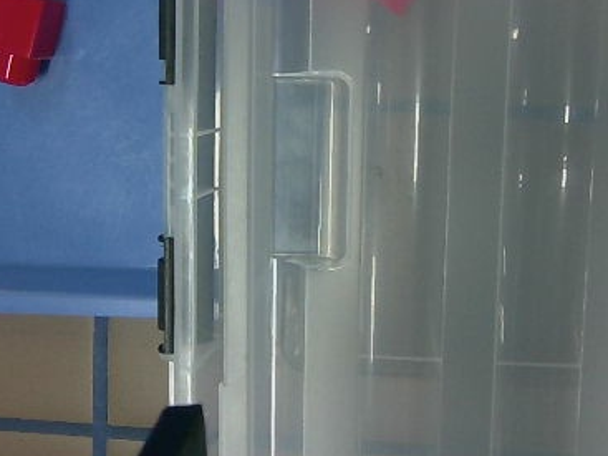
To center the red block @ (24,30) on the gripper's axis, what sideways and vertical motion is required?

22.9 centimetres to the left / 9.0 centimetres up

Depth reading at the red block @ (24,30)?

Approximately 46.7 centimetres

